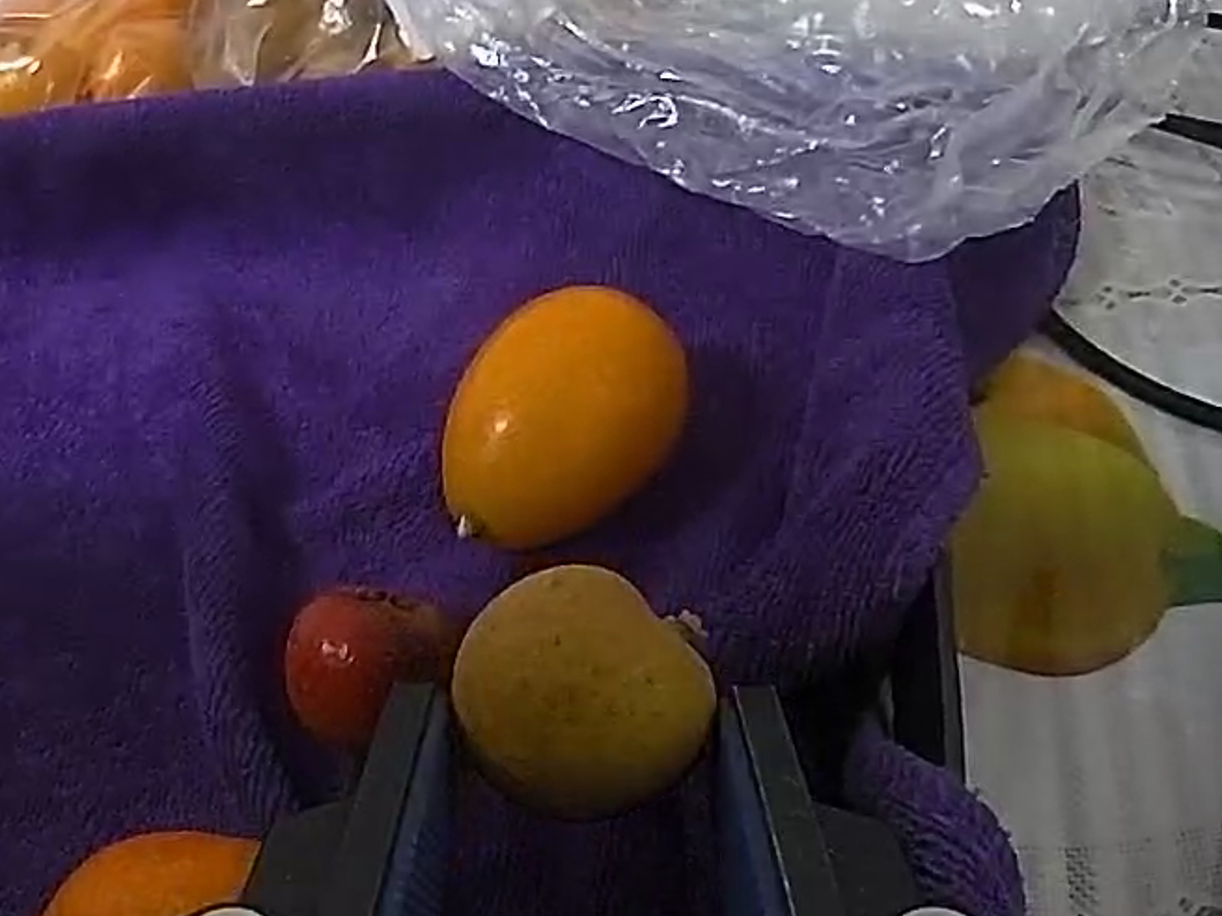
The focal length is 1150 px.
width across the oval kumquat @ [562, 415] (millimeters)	42
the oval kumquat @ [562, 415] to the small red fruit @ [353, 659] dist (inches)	1.8
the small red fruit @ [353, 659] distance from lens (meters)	0.139
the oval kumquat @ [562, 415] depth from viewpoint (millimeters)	160
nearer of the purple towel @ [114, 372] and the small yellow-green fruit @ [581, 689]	small yellow-green fruit
